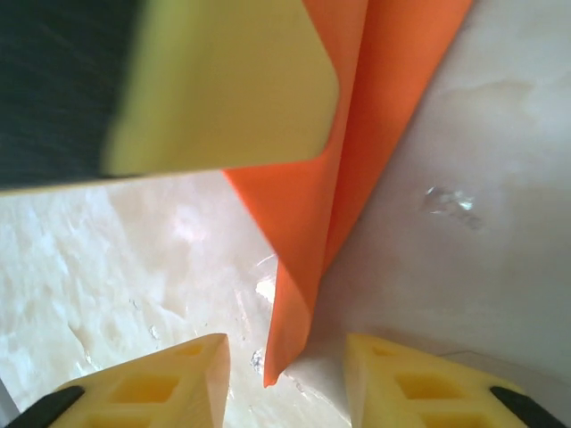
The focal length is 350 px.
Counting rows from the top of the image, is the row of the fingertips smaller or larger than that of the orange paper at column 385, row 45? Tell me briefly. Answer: The row number is larger for the fingertips.
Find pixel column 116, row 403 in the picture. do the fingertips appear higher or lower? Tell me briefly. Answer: In the picture, the fingertips appear higher than pixel column 116, row 403.
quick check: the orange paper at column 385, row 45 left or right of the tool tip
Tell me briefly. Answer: Right.
